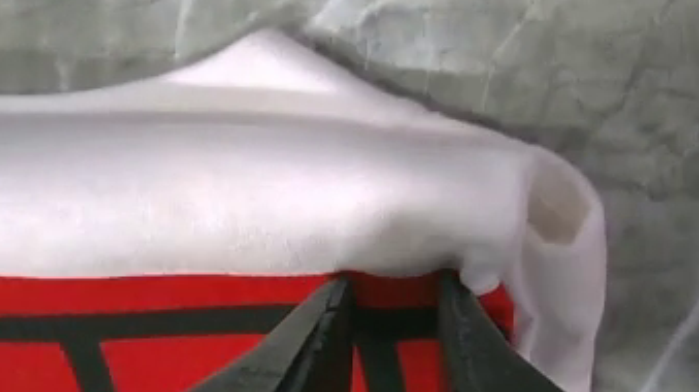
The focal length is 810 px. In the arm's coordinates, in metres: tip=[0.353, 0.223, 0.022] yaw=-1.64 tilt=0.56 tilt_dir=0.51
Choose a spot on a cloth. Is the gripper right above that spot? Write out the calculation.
Cloth: pixel (27, 269)
Going straight down, the gripper lands at: (393, 298)
Gap right in the image ≈ -0.070 m
Gap up in the image ≈ 0.002 m
Image right, in the arm's axes = (cos(yaw), sin(yaw)) = (cos(-1.64), sin(-1.64)) = (-0.069, -0.998)
Image up, in the arm's axes = (-sin(yaw), cos(yaw)) = (0.998, -0.069)
Move = gap right × image right + gap up × image up = -0.070 × (-0.069, -0.998) + 0.002 × (0.998, -0.069) = (0.007, 0.070) m
New position = tip + move = (0.353, 0.223) + (0.007, 0.070) = (0.360, 0.293) m
Distance to move = √(0.007² + 0.070²) = 0.070 m
Lined up (within 0.02 m)? 0.070 ≥ 0.02, so no
